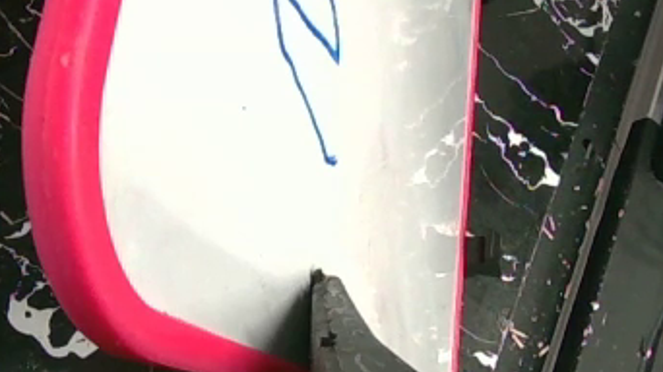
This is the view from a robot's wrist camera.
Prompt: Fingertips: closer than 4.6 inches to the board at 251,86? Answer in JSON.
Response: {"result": true}

